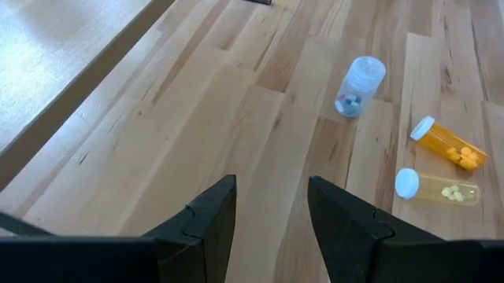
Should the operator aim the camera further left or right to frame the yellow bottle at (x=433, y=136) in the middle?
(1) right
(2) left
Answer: (1) right
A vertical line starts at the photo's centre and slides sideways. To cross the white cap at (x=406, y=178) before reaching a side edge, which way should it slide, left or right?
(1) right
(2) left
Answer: (1) right
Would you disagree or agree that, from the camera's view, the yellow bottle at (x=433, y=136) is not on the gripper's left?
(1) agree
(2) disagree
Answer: (1) agree
